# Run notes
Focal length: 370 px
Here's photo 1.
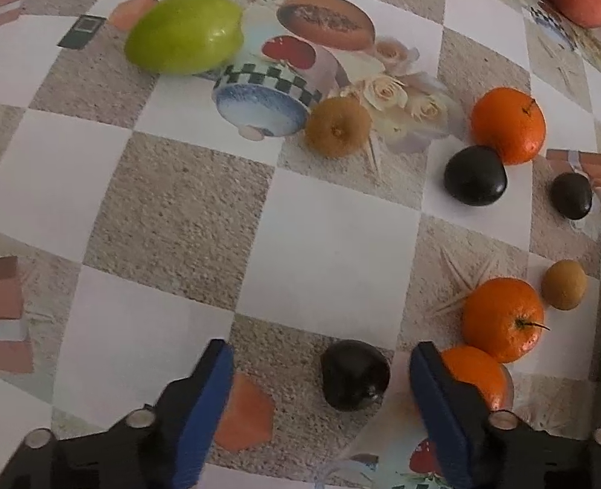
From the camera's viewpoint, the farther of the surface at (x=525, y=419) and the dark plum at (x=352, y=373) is the surface at (x=525, y=419).
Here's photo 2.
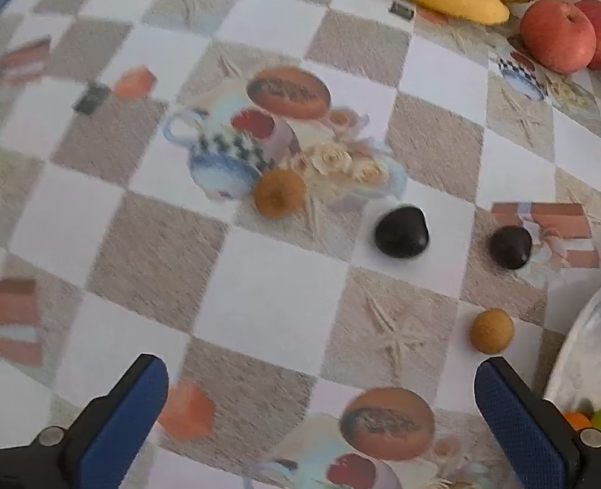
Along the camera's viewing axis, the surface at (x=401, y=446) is 17.1 cm out.
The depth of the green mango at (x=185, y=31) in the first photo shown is 12.7 cm.
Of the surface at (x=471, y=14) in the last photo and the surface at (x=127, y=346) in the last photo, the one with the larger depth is the surface at (x=471, y=14) in the last photo.
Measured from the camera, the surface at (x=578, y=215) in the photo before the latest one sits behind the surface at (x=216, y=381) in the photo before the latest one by 6.7 cm.
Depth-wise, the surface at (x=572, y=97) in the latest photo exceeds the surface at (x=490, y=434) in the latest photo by 7.9 cm.
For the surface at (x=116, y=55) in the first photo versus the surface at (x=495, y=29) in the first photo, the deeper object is the surface at (x=495, y=29) in the first photo.
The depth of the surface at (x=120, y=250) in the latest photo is 18.7 cm.
